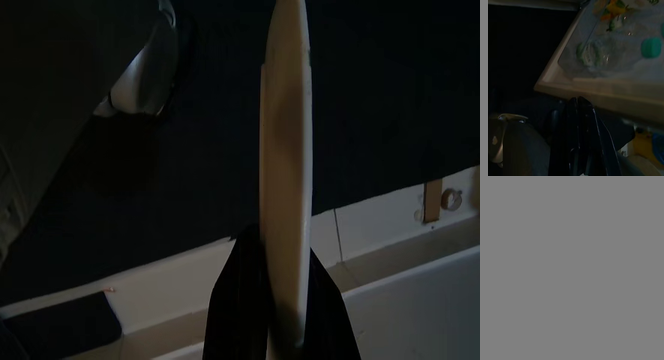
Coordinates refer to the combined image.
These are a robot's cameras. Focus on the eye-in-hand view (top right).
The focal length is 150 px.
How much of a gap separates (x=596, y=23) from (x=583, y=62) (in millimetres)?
112

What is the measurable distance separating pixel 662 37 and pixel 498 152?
323 mm

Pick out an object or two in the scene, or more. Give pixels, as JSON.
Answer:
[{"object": "pale tray-like bin", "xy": [615, 81]}]

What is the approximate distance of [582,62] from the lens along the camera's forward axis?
31.9 centimetres

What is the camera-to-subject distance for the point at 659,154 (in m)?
0.994

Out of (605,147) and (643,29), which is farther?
(643,29)

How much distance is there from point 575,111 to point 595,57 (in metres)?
0.230

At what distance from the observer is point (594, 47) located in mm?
300

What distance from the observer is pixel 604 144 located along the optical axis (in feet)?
0.224

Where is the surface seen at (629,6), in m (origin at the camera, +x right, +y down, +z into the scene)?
(0.106, -0.160, 0.298)

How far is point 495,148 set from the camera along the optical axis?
25.7 centimetres

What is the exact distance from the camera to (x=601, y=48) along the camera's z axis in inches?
11.40

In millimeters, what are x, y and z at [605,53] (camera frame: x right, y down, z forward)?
(55, -65, 282)

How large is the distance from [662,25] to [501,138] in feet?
1.067

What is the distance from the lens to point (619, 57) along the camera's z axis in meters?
0.260

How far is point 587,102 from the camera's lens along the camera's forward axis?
0.090m

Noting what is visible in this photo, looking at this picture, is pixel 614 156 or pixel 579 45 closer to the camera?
pixel 614 156

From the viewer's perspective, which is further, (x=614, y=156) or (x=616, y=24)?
(x=616, y=24)
